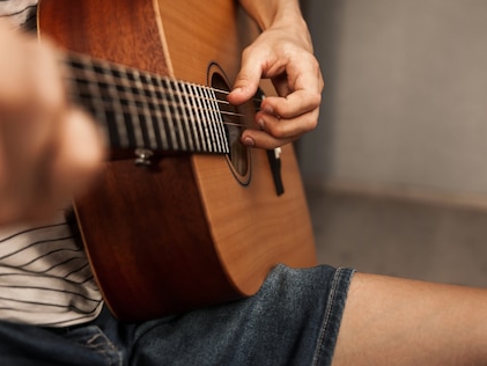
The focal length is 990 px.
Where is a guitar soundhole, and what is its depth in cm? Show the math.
Location: (233, 127)
Edges: (215, 65), (246, 184)
Apparent span = sqrt((246 - 215)^2 + (184 - 65)^2) = 123 px
Real span ≈ 11.4 cm
Distance from the camera = focal length * real span / apparent span = 990 * 11.4 / 123 = 91.8 cm
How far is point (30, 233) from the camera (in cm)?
79.0
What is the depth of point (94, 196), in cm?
78.2
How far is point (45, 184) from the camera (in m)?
0.608
